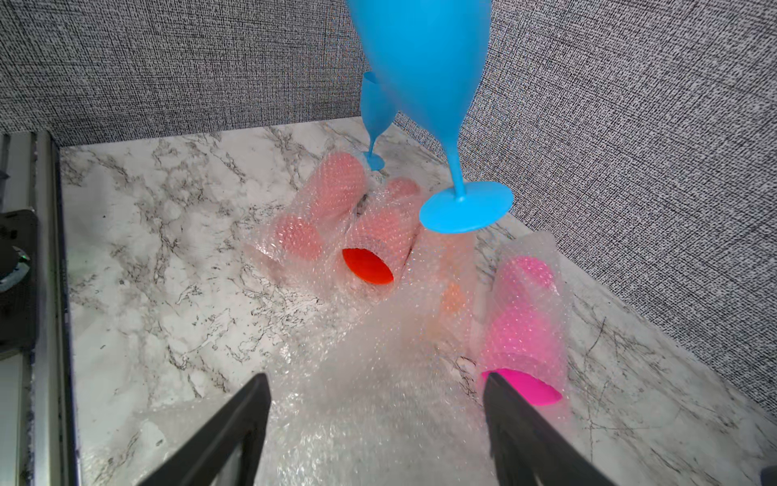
Query: Where does the bubble wrap at (524, 346) sit, left or right, with respect to the gripper?
Result: right
Query: Going 10 inches along the direction the fingers point: short of the bubble wrap at (524, 346) still?
Result: no
